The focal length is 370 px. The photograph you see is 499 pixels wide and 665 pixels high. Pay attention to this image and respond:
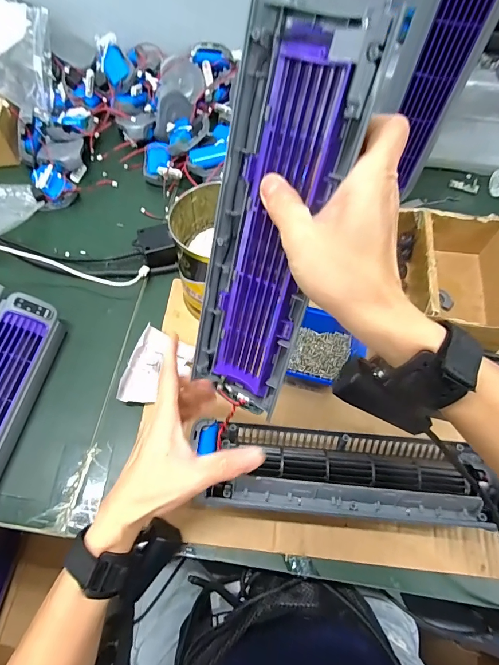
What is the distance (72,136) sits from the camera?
0.619 metres

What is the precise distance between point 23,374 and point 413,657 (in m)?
0.589

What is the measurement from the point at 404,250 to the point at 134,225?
38.9cm

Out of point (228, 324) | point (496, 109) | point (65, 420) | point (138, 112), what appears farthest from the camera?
point (138, 112)

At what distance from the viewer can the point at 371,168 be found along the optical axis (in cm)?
22.0

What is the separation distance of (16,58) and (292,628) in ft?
2.899

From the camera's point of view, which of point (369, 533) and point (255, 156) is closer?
point (255, 156)

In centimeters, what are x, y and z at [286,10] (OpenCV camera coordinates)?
(2.0, -17.9, 23.1)

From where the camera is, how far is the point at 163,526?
31.9cm

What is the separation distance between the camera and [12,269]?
0.509m

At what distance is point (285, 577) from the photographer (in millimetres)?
387

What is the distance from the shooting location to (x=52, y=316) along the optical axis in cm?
44.9

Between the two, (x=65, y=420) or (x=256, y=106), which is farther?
(x=65, y=420)

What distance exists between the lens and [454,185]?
64.4 centimetres

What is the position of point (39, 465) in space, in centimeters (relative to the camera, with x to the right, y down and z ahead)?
(-23.2, 14.8, 39.3)

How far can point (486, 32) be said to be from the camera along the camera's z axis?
0.434 meters

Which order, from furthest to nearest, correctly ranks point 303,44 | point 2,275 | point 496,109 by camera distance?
point 496,109 → point 2,275 → point 303,44

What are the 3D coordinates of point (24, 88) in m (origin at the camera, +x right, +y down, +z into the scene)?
(-0.364, -0.388, 0.636)

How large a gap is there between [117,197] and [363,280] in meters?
0.494

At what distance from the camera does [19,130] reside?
0.578m

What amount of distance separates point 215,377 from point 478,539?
1.043 ft

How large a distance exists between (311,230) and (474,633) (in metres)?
0.491

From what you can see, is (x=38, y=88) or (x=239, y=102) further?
(x=38, y=88)
